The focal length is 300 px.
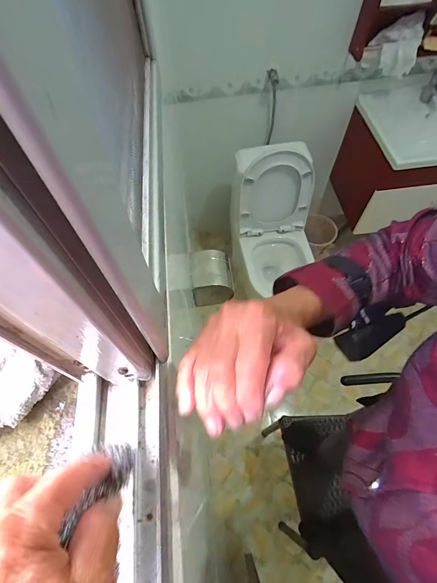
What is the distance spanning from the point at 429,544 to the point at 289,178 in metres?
1.469

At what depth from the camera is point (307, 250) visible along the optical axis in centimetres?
179.1

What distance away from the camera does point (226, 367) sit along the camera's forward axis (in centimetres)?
20.6

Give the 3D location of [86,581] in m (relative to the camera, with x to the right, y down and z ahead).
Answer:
(-0.051, 0.111, 0.111)

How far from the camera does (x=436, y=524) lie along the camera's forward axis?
197 millimetres

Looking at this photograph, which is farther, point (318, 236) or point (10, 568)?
point (318, 236)

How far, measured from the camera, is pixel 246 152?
4.719ft

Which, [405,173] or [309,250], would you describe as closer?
[405,173]

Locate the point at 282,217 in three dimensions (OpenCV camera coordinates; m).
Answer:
(0.330, -0.385, 1.605)

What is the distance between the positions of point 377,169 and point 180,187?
3.579 ft

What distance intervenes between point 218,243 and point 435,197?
1251 mm

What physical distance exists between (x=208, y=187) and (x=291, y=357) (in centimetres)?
188.2

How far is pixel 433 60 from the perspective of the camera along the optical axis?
57.62 inches

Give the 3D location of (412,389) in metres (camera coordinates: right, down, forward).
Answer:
(0.161, 0.082, 0.259)

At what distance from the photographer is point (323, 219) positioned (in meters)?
1.948

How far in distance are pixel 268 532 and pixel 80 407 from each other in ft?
4.841

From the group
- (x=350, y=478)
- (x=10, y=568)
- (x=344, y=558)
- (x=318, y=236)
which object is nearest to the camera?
(x=10, y=568)

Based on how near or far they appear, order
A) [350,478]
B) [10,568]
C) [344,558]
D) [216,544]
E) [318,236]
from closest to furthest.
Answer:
[10,568], [350,478], [344,558], [216,544], [318,236]

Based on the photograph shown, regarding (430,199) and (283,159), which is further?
(430,199)

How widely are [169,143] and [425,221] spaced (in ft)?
5.457

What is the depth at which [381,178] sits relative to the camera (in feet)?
4.691

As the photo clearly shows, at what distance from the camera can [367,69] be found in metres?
1.525

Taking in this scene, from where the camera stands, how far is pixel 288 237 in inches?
67.09
